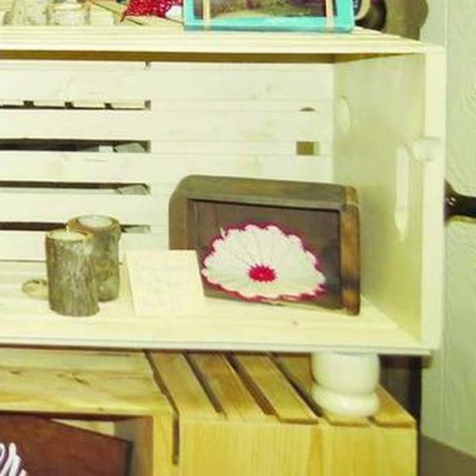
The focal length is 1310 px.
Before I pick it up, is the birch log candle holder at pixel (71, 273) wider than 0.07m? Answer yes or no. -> no
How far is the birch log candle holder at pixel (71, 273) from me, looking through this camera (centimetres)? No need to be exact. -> 135cm
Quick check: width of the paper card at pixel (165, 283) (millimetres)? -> 93mm
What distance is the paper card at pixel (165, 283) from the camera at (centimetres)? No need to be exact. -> 140cm
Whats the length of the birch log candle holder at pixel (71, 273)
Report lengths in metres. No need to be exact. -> 0.09m
